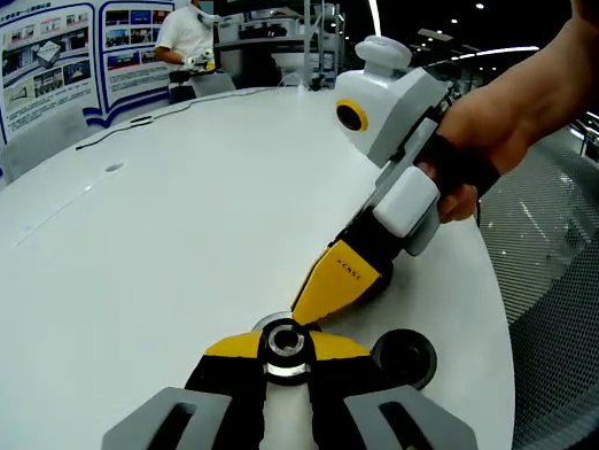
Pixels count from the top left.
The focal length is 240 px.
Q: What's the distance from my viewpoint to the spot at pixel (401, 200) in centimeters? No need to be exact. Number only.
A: 11
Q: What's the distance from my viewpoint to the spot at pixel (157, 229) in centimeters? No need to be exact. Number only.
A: 22
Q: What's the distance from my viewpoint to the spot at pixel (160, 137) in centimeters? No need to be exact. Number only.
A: 51
